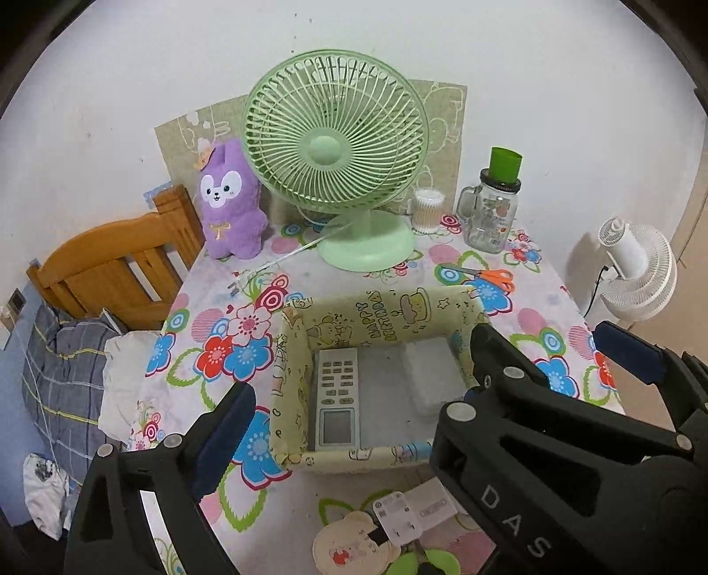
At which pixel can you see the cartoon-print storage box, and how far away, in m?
[292,367], 0.240 m

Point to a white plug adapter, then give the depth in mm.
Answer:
(409,515), 168 mm

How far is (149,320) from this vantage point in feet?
2.289

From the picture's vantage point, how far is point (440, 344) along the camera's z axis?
0.290 metres

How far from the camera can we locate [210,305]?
1.321ft

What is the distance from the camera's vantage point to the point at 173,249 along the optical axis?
1.822 ft

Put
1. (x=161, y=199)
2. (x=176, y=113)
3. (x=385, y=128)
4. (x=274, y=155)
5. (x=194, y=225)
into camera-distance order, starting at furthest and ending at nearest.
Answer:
(x=194, y=225)
(x=161, y=199)
(x=176, y=113)
(x=274, y=155)
(x=385, y=128)

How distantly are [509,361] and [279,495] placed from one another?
0.259 metres

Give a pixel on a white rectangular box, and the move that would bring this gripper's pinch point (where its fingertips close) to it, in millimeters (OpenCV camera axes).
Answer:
[436,378], offset (81, 37, 133)

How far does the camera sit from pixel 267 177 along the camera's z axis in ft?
0.990

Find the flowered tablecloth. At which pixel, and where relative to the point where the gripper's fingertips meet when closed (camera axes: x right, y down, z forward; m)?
[213, 283], offset (-0.258, -0.080, 0.307)

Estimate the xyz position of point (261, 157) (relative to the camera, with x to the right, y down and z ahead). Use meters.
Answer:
(-0.113, -0.179, 0.271)

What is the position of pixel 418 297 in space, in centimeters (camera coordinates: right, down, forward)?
(6.2, -1.1, 26.8)

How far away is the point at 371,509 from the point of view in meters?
0.213

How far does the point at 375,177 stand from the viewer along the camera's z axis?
10.77 inches

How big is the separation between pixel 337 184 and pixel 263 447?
0.305 metres

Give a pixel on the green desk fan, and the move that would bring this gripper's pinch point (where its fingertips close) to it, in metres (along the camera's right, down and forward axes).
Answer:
(336, 151), offset (-0.020, -0.197, 0.114)

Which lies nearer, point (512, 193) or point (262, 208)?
point (512, 193)

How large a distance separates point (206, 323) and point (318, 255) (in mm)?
220

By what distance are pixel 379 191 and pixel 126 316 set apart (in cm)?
91.5

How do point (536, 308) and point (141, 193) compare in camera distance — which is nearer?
point (536, 308)

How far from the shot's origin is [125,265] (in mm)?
554
